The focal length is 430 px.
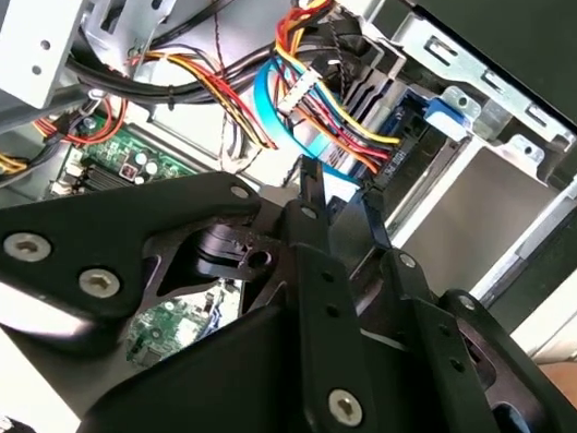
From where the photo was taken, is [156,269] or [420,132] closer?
[156,269]

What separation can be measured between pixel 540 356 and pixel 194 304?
1.147 feet

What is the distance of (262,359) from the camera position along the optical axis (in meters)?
0.07

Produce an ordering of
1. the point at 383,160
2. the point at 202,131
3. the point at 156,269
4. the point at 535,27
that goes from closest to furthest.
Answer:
the point at 156,269 → the point at 535,27 → the point at 383,160 → the point at 202,131

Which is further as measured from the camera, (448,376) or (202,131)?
(202,131)

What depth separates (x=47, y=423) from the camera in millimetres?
64

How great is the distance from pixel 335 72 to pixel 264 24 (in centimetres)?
6.1

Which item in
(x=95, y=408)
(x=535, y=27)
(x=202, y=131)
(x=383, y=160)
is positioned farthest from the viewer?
(x=202, y=131)

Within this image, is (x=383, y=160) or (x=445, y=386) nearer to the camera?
(x=445, y=386)

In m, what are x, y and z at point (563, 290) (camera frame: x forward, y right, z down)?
(0.396, 0.262, 0.071)

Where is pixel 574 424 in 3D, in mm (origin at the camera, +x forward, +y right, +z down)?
(84, 59, 43)

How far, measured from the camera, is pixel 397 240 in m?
0.20

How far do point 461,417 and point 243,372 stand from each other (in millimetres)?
37

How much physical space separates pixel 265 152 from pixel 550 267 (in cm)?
22.1

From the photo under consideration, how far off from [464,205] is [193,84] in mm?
192

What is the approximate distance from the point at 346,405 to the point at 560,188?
0.16 meters

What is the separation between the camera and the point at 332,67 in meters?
0.30

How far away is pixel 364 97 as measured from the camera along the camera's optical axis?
0.24 m

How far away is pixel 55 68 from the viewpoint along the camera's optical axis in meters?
0.17

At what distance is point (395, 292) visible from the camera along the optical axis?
0.353ft

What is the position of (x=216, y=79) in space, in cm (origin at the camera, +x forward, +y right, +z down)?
(25.7, -4.2, -8.0)

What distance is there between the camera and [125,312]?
0.07 m

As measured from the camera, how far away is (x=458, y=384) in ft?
0.25
